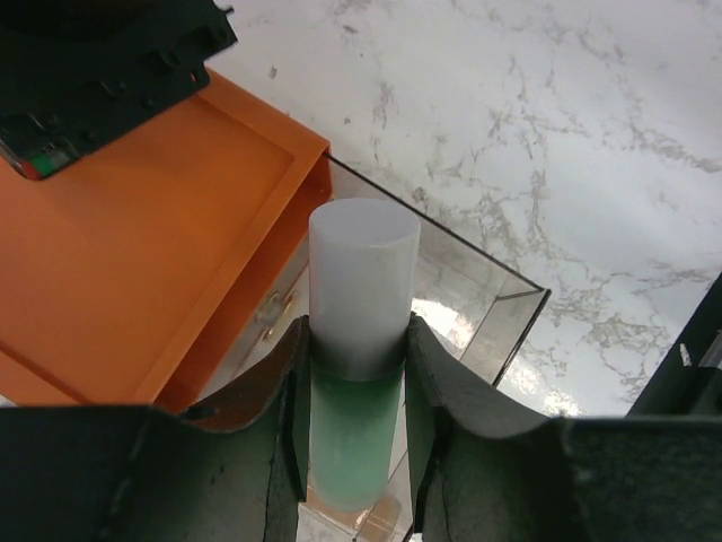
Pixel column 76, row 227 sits 19 centimetres from the camera.
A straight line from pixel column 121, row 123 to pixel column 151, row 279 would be 8 centimetres long.
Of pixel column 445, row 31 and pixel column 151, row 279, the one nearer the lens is pixel column 151, row 279.
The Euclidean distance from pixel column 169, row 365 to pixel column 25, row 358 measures 6 centimetres.
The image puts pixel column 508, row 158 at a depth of 35 centimetres.
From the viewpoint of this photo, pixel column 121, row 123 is 12 centimetres away.
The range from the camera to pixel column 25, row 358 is 18 centimetres.
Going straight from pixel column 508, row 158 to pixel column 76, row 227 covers 30 centimetres.
